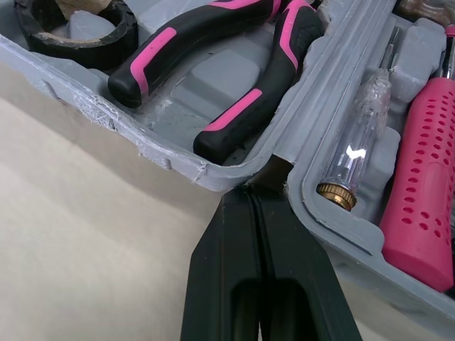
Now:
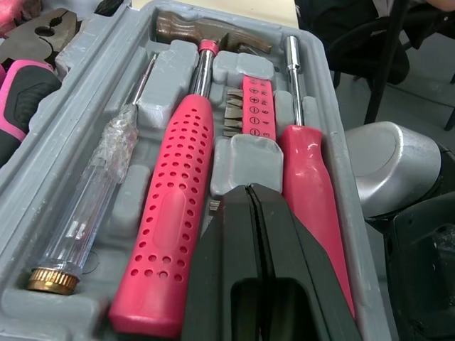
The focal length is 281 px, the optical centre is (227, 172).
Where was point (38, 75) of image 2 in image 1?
[312, 18]
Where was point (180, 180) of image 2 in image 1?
[444, 155]
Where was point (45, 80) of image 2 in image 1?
[316, 24]
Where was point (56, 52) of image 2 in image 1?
[319, 1]
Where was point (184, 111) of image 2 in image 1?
[440, 91]
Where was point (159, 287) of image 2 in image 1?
[435, 243]
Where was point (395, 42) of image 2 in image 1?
out of view
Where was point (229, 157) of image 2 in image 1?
out of view
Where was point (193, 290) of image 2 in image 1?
on the gripper
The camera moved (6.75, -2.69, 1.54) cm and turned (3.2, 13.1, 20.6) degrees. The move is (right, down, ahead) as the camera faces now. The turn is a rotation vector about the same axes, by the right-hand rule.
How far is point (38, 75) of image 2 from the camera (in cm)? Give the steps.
Match in image 1: (312, 18)
Lens distortion: small
With the camera's turn undone = (312, 18) rotated by (-3.2, -13.1, -20.6) degrees = (192, 33)
Parallax in x = 192 - 38 = 154 px
Pixels from centre = 192 - 227 = -35 px
Depth = (focal length · move right - pixels from centre · move ahead) / parallax = (281 · 6.75 - (-35) · 1.54) / 154 = (1896.75 - (-53.9)) / 154 = 1950.65 / 154 = 12.7 cm
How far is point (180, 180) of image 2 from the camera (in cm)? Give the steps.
Match in image 1: (444, 155)
Lens distortion: small
With the camera's turn undone = (444, 155) rotated by (-3.2, -13.1, -20.6) degrees = (342, 117)
Parallax in x = 342 - 180 = 162 px
Pixels from centre = 342 - 227 = 115 px
Depth = (focal length · move right - pixels from centre · move ahead) / parallax = (281 · 6.75 - 115 · 1.54) / 162 = (1896.75 - 177.1) / 162 = 1719.65 / 162 = 10.6 cm
